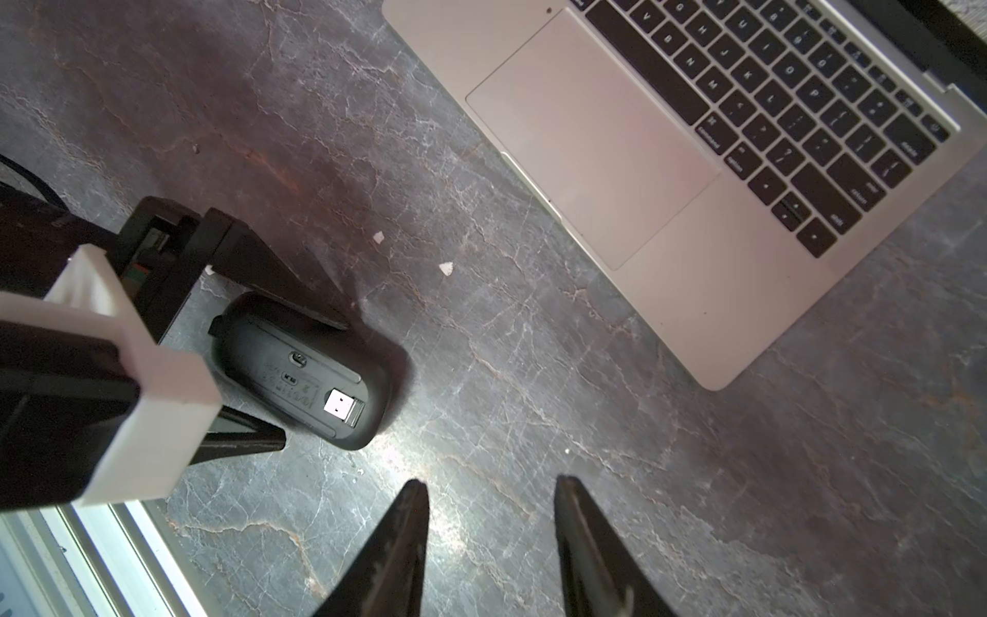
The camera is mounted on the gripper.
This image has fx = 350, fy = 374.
- Which is the shorter reach from the fingertips, the wireless mouse receiver at (342,406) or the silver laptop at (694,134)?
- the wireless mouse receiver
- Checking alignment with the upturned black mouse at (298,368): does the arm go left or right?
- left
- How far forward along the gripper's axis does the upturned black mouse at (298,368) sit relative to the gripper's fingertips (m)?
- 0.095 metres
